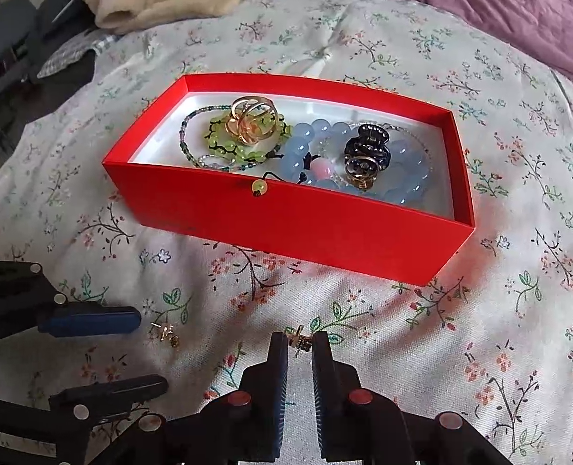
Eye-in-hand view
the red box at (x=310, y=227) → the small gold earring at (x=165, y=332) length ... 91 mm
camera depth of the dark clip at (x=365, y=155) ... 140 mm
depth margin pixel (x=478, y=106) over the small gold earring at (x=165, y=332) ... 99 mm
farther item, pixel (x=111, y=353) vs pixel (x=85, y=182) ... Pixel (x=85, y=182)
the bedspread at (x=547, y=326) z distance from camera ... 119 mm
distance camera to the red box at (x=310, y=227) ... 131 mm
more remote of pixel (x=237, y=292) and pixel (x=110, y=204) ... Pixel (x=110, y=204)
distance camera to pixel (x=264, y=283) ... 150 mm
